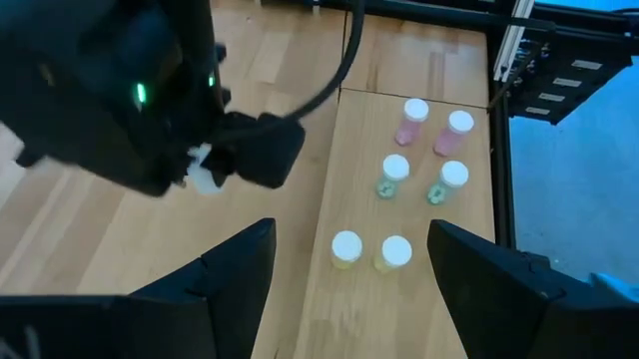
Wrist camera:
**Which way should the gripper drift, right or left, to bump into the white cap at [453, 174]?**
right

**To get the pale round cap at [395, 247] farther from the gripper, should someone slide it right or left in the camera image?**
right

